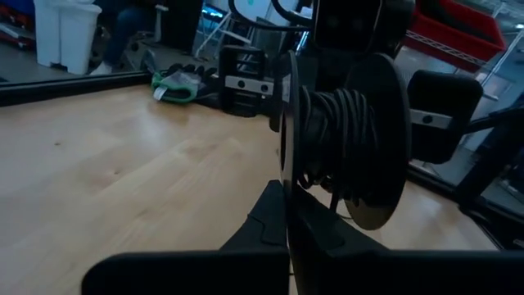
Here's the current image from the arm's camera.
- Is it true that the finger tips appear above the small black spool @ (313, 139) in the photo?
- No
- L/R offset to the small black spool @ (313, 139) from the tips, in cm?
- Right by 1.0 cm
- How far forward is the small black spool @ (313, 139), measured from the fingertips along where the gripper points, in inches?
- Approx. 0.3 in
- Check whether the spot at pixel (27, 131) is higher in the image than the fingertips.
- Yes
